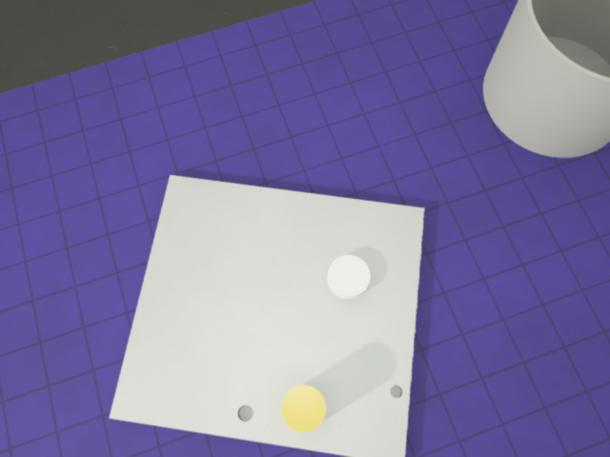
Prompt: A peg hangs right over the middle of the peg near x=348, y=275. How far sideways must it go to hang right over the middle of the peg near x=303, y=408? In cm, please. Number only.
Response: 9.7

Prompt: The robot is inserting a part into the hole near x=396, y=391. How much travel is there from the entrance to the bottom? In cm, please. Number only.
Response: 0.8

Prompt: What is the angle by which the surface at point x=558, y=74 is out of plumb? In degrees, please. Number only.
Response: 2

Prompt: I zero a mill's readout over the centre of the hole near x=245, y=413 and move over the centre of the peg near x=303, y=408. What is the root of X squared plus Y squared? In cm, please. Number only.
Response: 4.1

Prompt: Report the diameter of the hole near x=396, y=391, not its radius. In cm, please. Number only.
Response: 0.9

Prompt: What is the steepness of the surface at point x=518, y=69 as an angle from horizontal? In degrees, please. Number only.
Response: 88

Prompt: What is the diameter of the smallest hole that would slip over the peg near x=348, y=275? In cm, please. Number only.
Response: 3.1

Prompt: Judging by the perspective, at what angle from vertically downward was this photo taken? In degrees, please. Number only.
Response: 19

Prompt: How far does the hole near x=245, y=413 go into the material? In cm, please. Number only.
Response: 0.9

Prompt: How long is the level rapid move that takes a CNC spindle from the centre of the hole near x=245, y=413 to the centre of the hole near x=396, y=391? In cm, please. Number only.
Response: 10.5

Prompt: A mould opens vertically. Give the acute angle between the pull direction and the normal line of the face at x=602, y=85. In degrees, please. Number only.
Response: 90

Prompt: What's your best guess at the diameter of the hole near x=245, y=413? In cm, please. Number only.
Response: 1.1

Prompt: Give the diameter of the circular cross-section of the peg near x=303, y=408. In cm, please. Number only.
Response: 2.8

